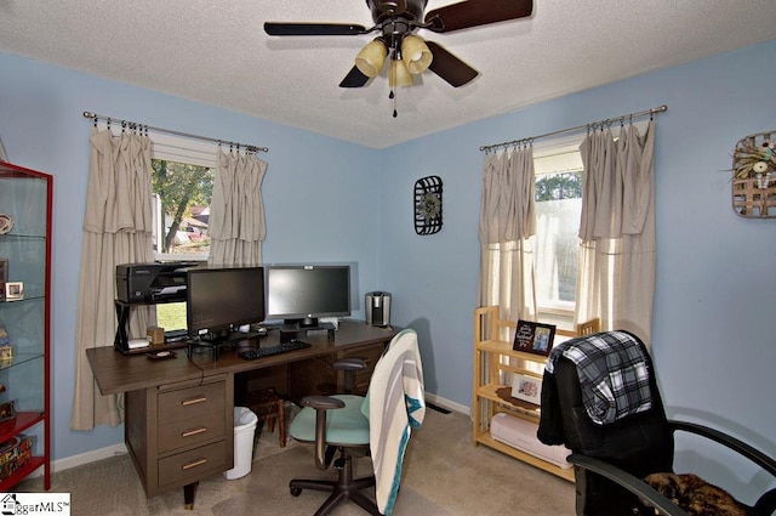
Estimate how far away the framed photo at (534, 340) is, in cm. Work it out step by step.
Edge pixels: (514, 334), (553, 341)
Actual size ≈ 26.4 cm
Size in pixels = √((553 - 514)² + (341 - 334)²) = 40 px
Focal length ≈ 380 px
Depth = focal length · actual size / size in pixels = 380 · 26.4 / 40 = 250.8 cm
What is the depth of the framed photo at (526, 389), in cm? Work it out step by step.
Edge pixels: (513, 374), (539, 405)
Actual size ≈ 27.2 cm
Size in pixels = √((539 - 513)² + (405 - 374)²) = 40 px
Depth = focal length · actual size / size in pixels = 380 · 27.2 / 40 = 258.4 cm
